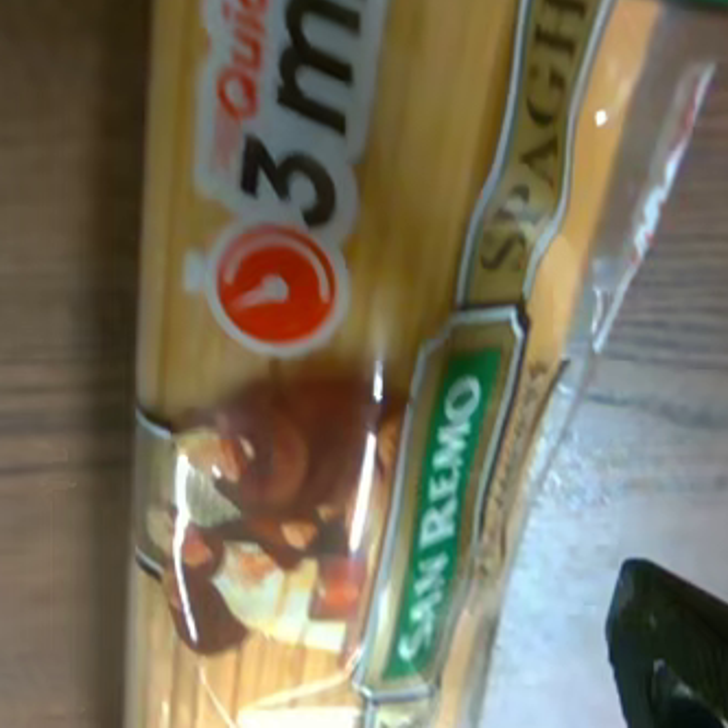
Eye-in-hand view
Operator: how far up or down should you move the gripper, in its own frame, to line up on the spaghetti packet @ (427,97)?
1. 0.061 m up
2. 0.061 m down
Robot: 1
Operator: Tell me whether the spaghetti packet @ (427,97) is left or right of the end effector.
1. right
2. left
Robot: 1
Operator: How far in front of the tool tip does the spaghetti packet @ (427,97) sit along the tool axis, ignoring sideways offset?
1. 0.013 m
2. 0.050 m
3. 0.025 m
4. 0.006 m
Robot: 3
